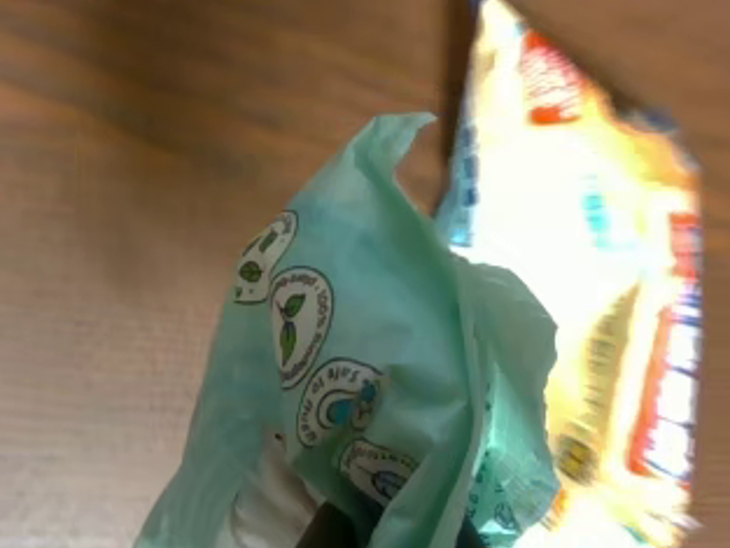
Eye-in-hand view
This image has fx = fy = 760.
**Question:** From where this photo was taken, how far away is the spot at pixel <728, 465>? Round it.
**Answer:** Depth: 35 cm.

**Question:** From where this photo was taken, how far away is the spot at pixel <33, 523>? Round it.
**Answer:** Depth: 24 cm.

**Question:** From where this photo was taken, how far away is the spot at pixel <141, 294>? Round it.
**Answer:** Depth: 25 cm.

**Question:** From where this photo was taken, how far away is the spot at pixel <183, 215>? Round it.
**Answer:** Depth: 26 cm.

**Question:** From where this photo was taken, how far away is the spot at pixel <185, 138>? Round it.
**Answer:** Depth: 25 cm.

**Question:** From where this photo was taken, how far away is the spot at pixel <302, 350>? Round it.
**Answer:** Depth: 10 cm.

